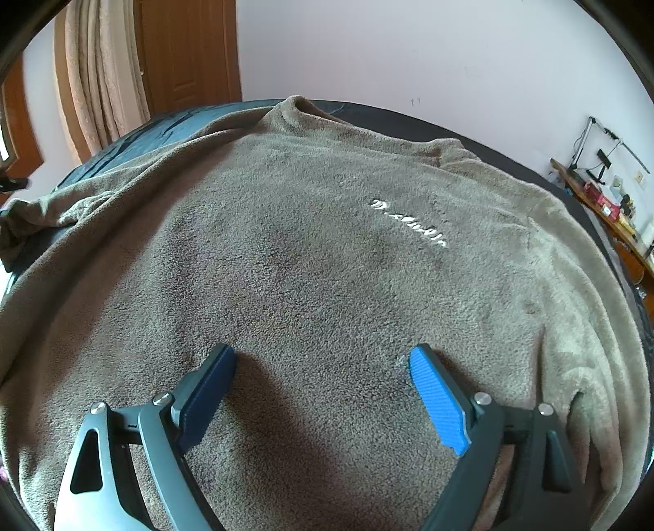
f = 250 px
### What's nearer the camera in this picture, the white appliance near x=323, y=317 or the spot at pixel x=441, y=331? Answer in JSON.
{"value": null}

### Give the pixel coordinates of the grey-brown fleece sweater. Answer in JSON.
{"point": [307, 245]}

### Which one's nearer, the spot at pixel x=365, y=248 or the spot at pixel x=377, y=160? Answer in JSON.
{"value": "spot at pixel x=365, y=248"}

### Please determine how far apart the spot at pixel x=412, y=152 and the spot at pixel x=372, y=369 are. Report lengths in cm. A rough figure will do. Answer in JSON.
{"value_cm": 23}

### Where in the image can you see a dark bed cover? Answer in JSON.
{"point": [135, 139]}

